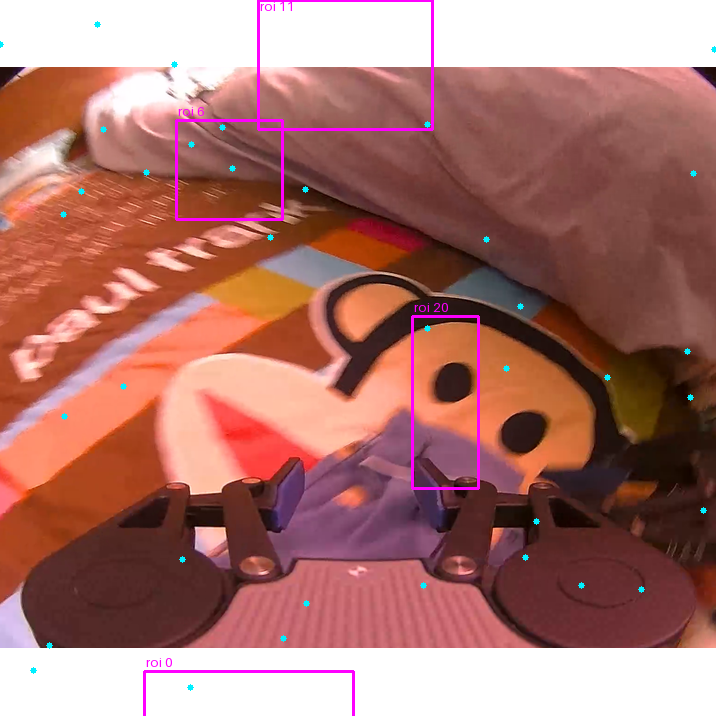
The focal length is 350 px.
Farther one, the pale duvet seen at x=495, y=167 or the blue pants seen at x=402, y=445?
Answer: The pale duvet
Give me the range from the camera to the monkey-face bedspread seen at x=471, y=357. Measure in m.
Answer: Approximately 0.267m
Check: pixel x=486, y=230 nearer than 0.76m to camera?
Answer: Yes
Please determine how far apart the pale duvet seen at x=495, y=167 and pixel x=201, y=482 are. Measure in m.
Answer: Approximately 0.326m
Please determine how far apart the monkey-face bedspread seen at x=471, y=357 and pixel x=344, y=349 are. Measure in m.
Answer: Approximately 0.102m
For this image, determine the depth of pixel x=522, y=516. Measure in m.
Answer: Approximately 0.082m
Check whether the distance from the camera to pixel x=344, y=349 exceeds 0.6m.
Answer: No
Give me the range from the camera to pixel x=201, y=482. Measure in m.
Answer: Approximately 0.181m
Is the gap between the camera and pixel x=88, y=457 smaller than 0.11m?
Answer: No
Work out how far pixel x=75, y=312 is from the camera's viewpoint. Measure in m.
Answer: Approximately 0.271m
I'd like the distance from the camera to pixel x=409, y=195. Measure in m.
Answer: Approximately 0.352m
